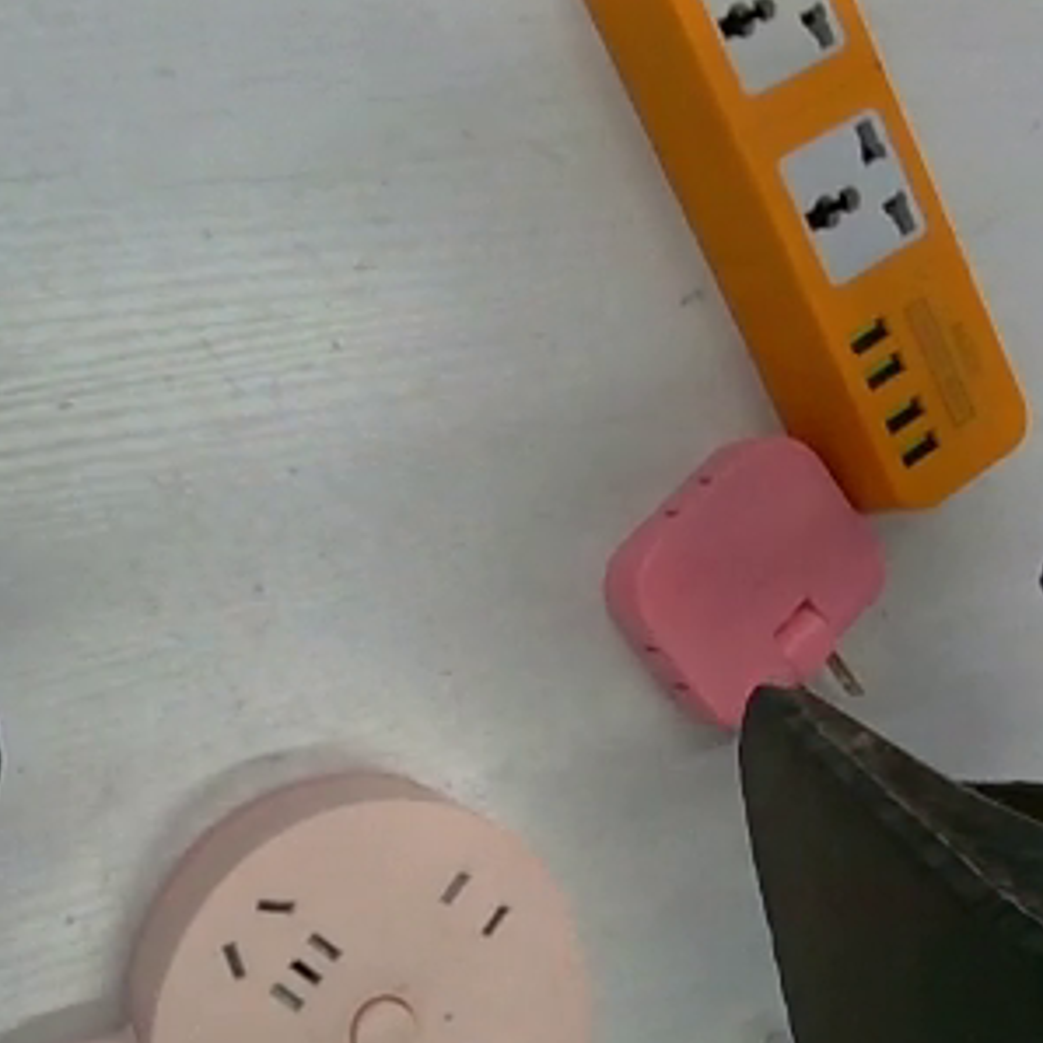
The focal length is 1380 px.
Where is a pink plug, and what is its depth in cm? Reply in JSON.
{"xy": [736, 593], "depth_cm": 34.0}
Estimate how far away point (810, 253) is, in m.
0.329
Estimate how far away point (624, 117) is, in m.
0.345
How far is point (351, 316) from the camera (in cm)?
32.0
